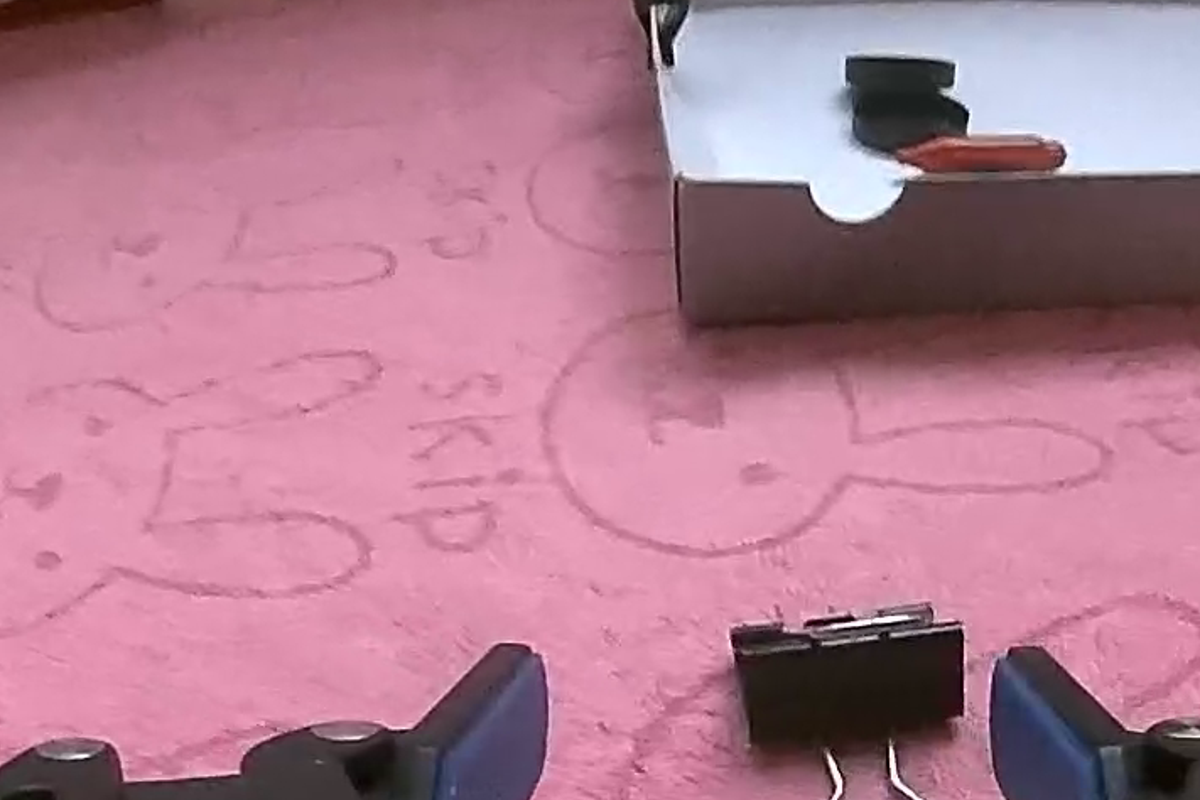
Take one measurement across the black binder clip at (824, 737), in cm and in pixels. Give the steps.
True span ≈ 2.9 cm
Opposite edges: (755, 745), (948, 724)
Span in pixels = sqrt((948 - 755)^2 + (745 - 724)^2) = 194 px
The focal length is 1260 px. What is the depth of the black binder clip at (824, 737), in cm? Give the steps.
Distance = focal length * true span / span in pixels = 1260 * 2.9 / 194 = 18.8 cm
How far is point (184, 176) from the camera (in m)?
0.35
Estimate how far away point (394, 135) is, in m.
0.37
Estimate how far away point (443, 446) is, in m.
0.25
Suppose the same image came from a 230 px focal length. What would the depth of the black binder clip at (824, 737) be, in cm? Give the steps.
Distance = focal length * true span / span in pixels = 230 * 2.9 / 194 = 3.4 cm
